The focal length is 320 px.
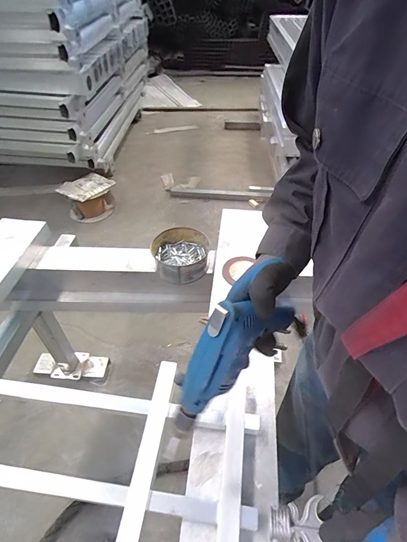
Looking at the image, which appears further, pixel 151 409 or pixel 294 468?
pixel 294 468

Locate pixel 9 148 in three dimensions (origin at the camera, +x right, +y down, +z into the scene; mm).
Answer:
(-1261, -798, 2082)

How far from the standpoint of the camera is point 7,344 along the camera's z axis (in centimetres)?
100.4

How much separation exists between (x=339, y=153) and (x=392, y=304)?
0.378 ft

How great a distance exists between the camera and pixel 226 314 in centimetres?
35.0

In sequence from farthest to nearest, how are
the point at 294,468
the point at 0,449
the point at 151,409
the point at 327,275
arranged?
the point at 0,449, the point at 294,468, the point at 151,409, the point at 327,275

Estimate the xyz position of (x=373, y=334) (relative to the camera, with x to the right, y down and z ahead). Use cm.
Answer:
(10.7, 4.0, 19.8)

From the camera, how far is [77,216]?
2123 mm

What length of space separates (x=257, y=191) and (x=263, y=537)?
2.079 metres

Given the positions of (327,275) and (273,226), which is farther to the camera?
(273,226)

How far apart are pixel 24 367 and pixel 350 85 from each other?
151.1 centimetres

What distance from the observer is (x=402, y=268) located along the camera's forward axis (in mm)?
186

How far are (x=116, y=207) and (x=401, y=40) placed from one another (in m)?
2.160

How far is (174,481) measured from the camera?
102.4 cm

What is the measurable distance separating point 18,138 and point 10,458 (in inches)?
68.09

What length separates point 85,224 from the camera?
2057mm

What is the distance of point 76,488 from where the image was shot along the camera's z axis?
0.475m

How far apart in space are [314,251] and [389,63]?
155 mm

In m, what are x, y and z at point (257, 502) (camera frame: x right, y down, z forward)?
(0.084, 0.362, 0.490)

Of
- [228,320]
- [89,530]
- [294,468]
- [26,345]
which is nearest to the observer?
[228,320]

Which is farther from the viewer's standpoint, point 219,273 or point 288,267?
point 219,273

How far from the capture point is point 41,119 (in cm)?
182.2

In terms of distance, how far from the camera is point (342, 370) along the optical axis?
1.164 feet
